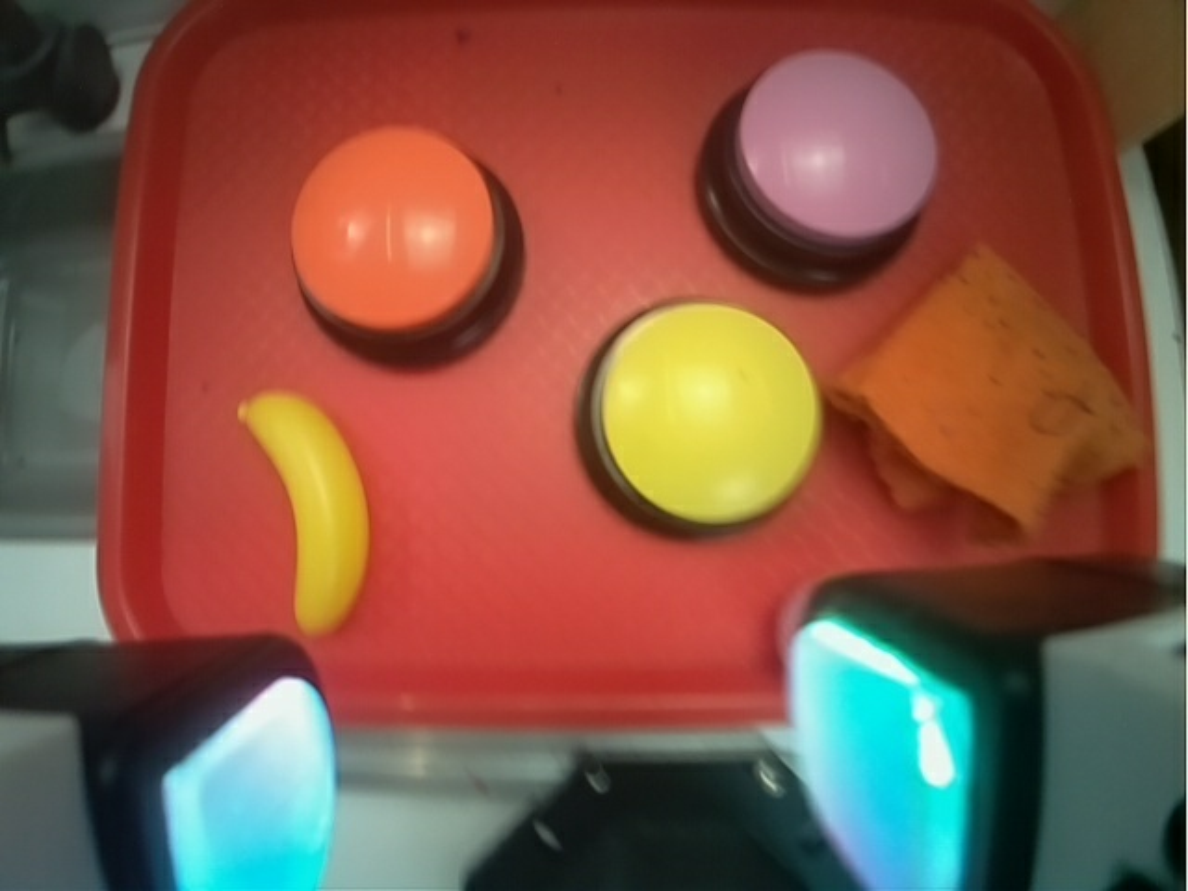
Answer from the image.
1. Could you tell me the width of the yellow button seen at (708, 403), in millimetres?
roughly 76 mm
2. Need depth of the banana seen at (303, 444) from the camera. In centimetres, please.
roughly 21.2 cm
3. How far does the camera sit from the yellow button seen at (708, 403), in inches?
roughly 7.8 in
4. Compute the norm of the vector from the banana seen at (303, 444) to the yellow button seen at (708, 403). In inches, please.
roughly 5.5 in
